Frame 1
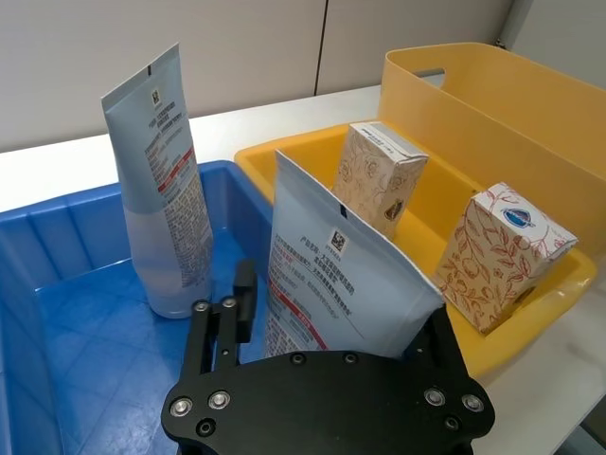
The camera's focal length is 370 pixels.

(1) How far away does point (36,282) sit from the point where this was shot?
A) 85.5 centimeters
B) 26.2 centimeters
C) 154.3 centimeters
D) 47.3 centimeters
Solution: B) 26.2 centimeters
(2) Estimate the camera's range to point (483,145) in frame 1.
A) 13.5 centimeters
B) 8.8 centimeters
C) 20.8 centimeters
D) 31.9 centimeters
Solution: D) 31.9 centimeters
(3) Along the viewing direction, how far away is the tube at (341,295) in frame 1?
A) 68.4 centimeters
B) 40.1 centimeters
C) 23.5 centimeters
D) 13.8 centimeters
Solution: D) 13.8 centimeters
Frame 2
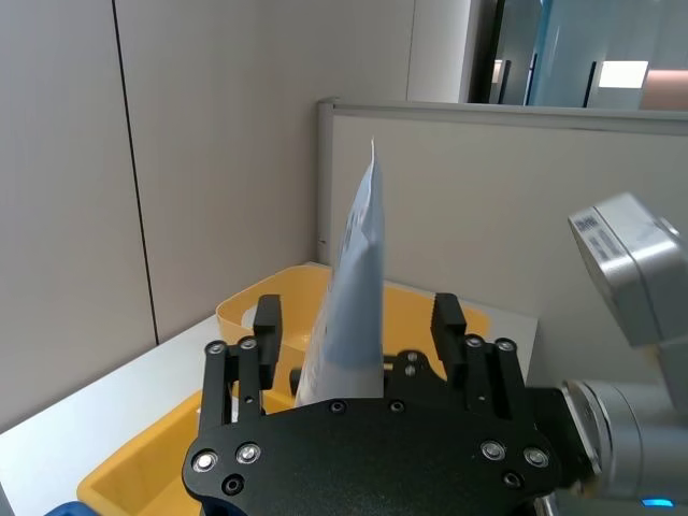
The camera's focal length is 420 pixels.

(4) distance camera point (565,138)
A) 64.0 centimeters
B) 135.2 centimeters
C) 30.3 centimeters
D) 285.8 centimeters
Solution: A) 64.0 centimeters
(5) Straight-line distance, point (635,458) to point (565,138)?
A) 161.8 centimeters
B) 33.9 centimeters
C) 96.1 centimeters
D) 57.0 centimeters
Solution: D) 57.0 centimeters
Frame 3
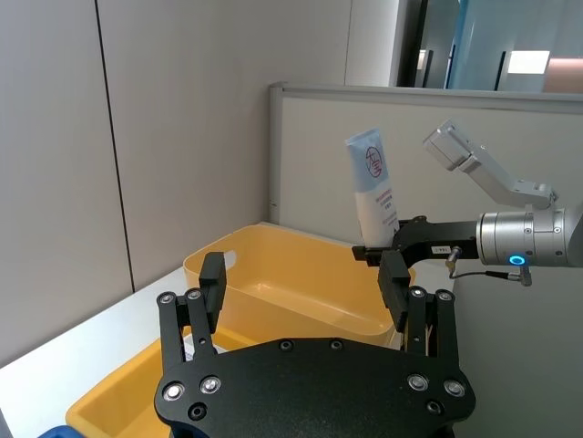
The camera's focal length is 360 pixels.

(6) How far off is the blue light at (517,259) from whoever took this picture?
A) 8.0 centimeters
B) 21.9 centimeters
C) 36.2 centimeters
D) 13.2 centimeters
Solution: C) 36.2 centimeters
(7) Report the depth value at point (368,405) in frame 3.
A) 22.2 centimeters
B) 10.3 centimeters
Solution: B) 10.3 centimeters
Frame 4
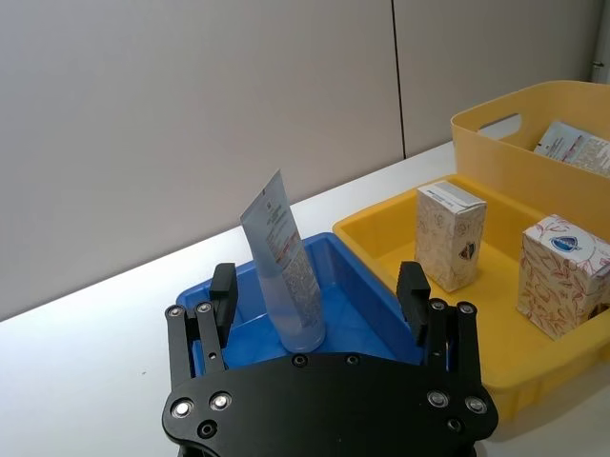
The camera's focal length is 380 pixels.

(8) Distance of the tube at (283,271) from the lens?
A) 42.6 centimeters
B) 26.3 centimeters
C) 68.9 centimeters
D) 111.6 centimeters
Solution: B) 26.3 centimeters
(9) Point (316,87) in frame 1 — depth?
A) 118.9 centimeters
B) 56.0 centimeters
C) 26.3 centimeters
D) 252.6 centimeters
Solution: B) 56.0 centimeters
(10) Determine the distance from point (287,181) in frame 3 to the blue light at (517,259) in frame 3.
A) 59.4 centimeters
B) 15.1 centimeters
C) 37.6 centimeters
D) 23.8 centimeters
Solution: A) 59.4 centimeters
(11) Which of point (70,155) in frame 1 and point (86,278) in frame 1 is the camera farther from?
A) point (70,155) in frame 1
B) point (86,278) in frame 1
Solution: A) point (70,155) in frame 1
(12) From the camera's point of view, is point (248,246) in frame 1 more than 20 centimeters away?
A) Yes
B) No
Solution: A) Yes
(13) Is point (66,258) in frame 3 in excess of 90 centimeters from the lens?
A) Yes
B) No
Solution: B) No
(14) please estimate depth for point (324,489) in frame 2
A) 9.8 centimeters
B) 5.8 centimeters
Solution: A) 9.8 centimeters
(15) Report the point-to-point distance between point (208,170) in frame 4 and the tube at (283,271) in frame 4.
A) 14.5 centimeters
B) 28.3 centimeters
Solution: B) 28.3 centimeters
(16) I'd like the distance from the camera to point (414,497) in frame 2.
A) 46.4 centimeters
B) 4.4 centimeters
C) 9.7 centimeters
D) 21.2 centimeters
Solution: C) 9.7 centimeters
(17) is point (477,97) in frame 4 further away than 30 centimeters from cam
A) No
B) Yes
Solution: B) Yes
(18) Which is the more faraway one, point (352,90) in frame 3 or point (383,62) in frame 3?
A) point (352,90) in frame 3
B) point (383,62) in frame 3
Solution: B) point (383,62) in frame 3
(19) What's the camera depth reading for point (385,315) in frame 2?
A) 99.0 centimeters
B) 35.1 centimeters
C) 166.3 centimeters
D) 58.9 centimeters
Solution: D) 58.9 centimeters
